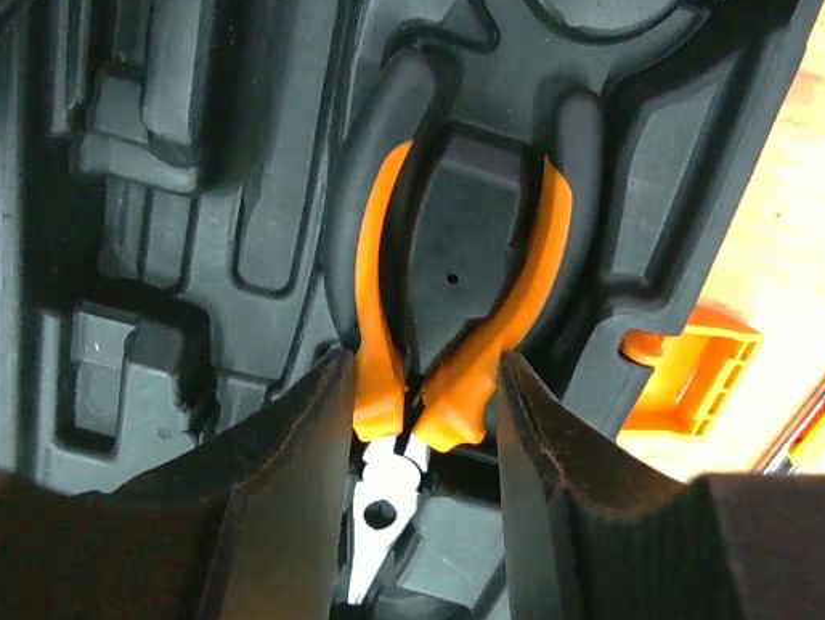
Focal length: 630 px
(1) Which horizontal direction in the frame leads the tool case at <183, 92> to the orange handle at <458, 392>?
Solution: right
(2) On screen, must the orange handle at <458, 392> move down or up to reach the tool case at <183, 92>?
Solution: up
